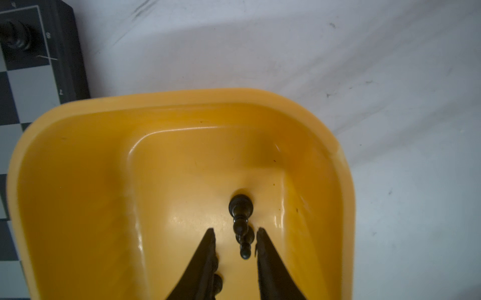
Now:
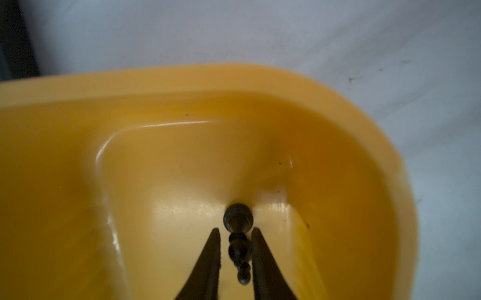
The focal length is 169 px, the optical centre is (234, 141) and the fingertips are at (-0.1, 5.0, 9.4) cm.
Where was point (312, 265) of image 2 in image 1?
[301, 243]
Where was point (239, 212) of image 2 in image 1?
[241, 200]
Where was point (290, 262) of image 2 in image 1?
[284, 246]
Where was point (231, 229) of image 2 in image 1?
[234, 213]
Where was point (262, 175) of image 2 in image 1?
[260, 170]
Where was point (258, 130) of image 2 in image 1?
[256, 133]
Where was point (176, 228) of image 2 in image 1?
[189, 216]
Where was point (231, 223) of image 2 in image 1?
[234, 208]
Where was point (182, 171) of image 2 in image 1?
[196, 167]
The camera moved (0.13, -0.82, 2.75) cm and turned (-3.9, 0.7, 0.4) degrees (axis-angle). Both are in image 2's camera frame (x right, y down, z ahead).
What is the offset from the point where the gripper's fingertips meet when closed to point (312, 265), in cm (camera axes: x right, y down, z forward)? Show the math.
Match in image 1: (301, 243)
Lens distortion: small
Corrected for the turn = (301, 243) rotated by (3.9, -0.7, -0.4) degrees = (297, 227)
Parallax in y = 227 - 265 = -38 px
Pixels from centre = 227 - 141 = 86 px
Depth = (focal length * move down - pixels from centre * move ahead) / parallax = (169 * (-0.82) - 86 * 2.75) / (-38) = (-138.58 - 236.5) / (-38) = -375.08 / (-38) = 9.9 cm
Right of the camera ~ 4.6 cm
Down from the camera ~ 6.8 cm
Offset = (right, down, depth) - fingertips = (4.6, 6.8, 9.9) - (-0.1, 5.0, 9.4) = (4.7, 1.8, 0.5) cm
Between the fingers? maybe
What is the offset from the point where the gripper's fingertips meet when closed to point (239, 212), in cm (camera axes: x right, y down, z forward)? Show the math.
Match in image 1: (241, 200)
Lens distortion: small
Corrected for the turn = (241, 200) rotated by (3.9, -0.7, -0.4) degrees = (239, 187)
Parallax in y = 187 - 212 = -25 px
Pixels from centre = 187 - 141 = 46 px
Depth = (focal length * move down - pixels from centre * move ahead) / parallax = (169 * (-0.82) - 46 * 2.75) / (-25) = (-138.58 - 126.5) / (-25) = -265.08 / (-25) = 10.6 cm
Right of the camera ~ 0.3 cm
Down from the camera ~ 4.1 cm
Offset = (right, down, depth) - fingertips = (0.3, 4.1, 10.6) - (-0.1, 5.0, 9.4) = (0.4, -0.9, 1.2) cm
Between the fingers? maybe
